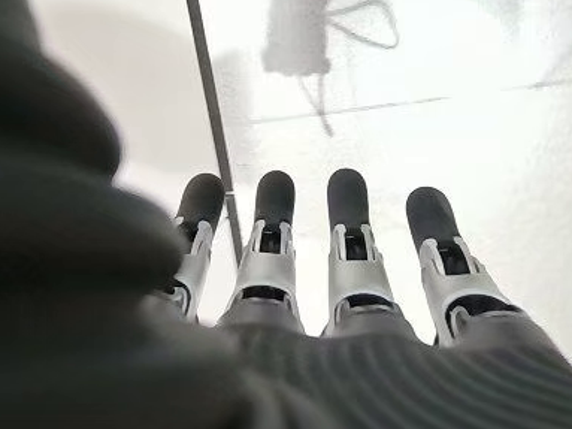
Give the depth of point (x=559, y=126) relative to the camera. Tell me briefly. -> Point (x=559, y=126) lies at roughly 48.5 cm from the camera.
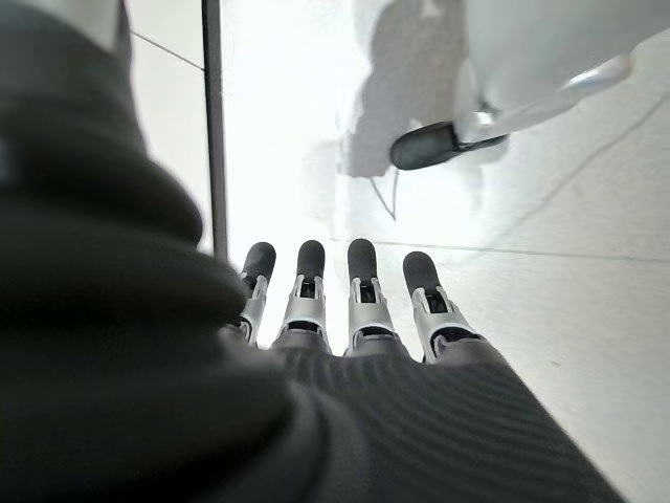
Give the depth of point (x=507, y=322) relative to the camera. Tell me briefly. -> Point (x=507, y=322) lies at roughly 53.8 cm from the camera.
